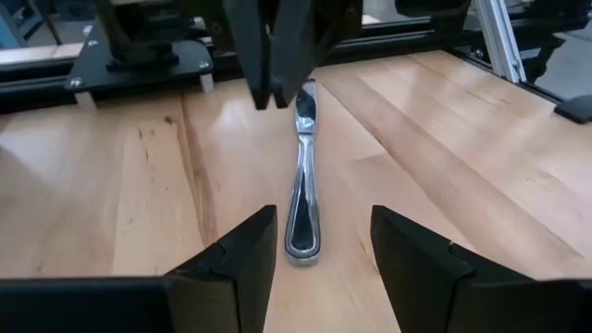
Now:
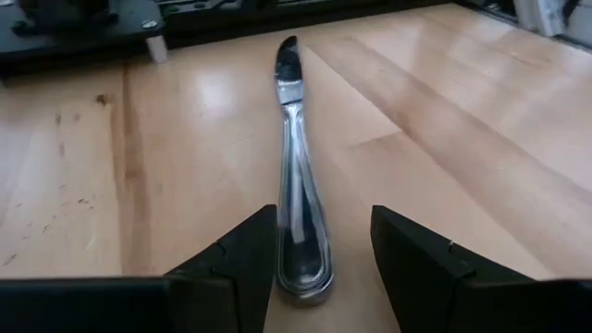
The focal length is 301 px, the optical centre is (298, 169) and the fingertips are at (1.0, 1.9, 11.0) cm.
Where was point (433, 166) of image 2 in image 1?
[408, 179]
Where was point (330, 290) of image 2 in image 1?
[319, 257]
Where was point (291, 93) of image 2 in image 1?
[305, 126]
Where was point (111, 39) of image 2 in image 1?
[174, 75]
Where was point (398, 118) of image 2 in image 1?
[385, 143]
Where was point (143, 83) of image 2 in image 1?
[197, 108]
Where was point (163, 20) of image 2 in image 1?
[212, 62]
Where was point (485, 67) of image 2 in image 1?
[456, 105]
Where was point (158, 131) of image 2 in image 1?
[211, 145]
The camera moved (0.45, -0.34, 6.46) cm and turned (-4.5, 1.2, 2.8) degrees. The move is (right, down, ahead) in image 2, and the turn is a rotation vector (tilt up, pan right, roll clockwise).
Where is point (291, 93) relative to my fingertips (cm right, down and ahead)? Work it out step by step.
Same point in image 1: (305, 126)
Lens distortion: small
Without the rotation = (305, 126) rotated by (4.5, -1.2, -2.8) degrees = (296, 101)
Shift in y = 101 - 93 = 8 px, too small to triangulate
Estimated depth ~ 17.4 cm
Right of the camera = (x - centre x) * depth / focal length = (291 - 298) * 17.4 / 301 = -0.4 cm
Down from the camera = (y - centre y) * depth / focal length = (93 - 169) * 17.4 / 301 = -4.4 cm
From the fingertips = (right, down, depth) - fingertips = (-0.4, -4.4, 17.4) - (1.0, 1.9, 11.0) = (-1.4, -6.3, 6.4) cm
If I closed now, would that point be between the fingertips? no
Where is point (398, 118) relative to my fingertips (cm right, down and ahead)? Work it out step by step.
Same point in image 1: (385, 143)
Lens distortion: small
Without the rotation = (385, 143) rotated by (4.5, -1.2, -2.8) degrees = (377, 115)
Shift in x = 377 - 398 = -21 px
Pixels from centre = 377 - 298 = 79 px
Depth = (focal length * move right - pixels from centre * move ahead) / shift = (301 * 0.45 - 79 * 6.46) / (-21) = (135.45 - 510.34) / (-21) = -374.89 / (-21) = 17.9 cm
Right of the camera = (x - centre x) * depth / focal length = (398 - 298) * 17.9 / 301 = 5.9 cm
Down from the camera = (y - centre y) * depth / focal length = (118 - 169) * 17.9 / 301 = -3.0 cm
From the fingertips = (right, down, depth) - fingertips = (5.9, -3.0, 17.9) - (1.0, 1.9, 11.0) = (4.9, -4.9, 6.9) cm
If I closed now, would that point be between the fingertips? no
